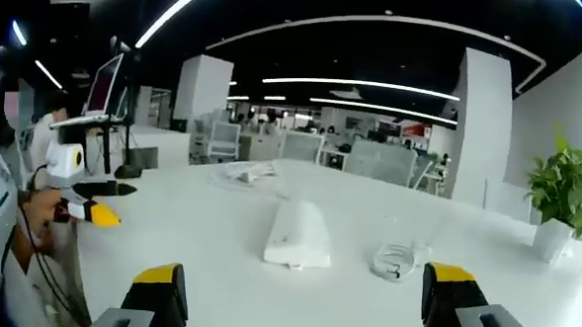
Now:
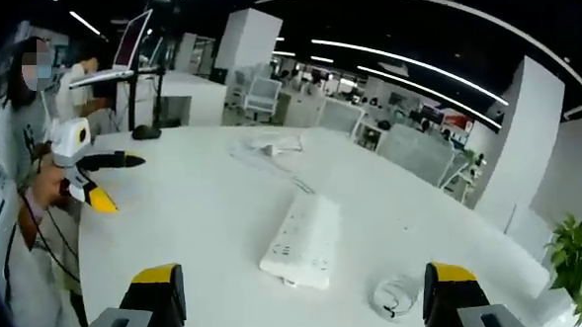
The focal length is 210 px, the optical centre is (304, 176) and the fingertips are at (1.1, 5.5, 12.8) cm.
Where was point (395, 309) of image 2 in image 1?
[399, 271]
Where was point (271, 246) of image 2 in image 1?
[269, 240]
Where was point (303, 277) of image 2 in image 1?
[306, 259]
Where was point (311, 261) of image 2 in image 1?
[309, 247]
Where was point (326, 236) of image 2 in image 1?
[317, 225]
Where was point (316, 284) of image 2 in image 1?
[318, 263]
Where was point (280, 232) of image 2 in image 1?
[273, 231]
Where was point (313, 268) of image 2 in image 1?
[313, 251]
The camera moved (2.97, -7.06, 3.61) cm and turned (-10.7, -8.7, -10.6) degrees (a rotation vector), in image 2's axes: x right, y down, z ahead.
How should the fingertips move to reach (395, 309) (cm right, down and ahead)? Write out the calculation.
Match in image 1: (399, 271)
Lens distortion: too large to triangulate
Estimated depth ~ 23.6 cm
Right of the camera ~ 13.1 cm
Down from the camera ~ 19.1 cm
From the fingertips = (right, down, depth) - fingertips = (13.1, 19.1, 23.6) - (1.1, 5.5, 12.8) = (12.0, 13.6, 10.8) cm
Between the fingers? no
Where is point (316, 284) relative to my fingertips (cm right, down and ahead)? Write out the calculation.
Match in image 1: (318, 263)
Lens distortion: too large to triangulate
Estimated depth ~ 26.0 cm
Right of the camera ~ 1.7 cm
Down from the camera ~ 14.7 cm
From the fingertips = (right, down, depth) - fingertips = (1.7, 14.7, 26.0) - (1.1, 5.5, 12.8) = (0.6, 9.2, 13.2) cm
Between the fingers? no
